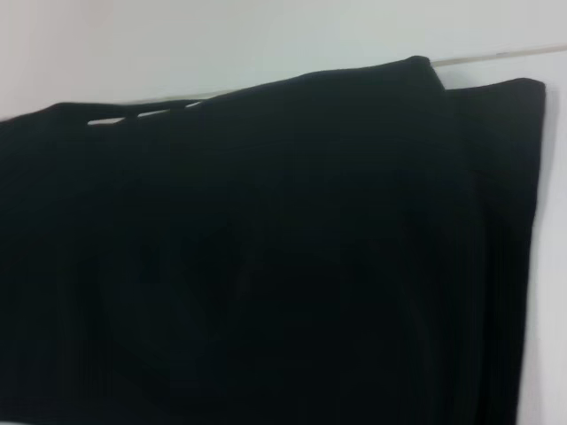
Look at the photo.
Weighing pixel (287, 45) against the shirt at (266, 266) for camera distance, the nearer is the shirt at (266, 266).
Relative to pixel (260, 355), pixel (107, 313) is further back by forty-nine millimetres.
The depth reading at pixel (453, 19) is three hundred thirty-six millimetres.
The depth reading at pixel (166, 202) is three hundred thirty-nine millimetres.
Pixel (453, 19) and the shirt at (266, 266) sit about one hundred ninety-four millimetres from each other.
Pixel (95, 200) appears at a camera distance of three hundred sixty-four millimetres.
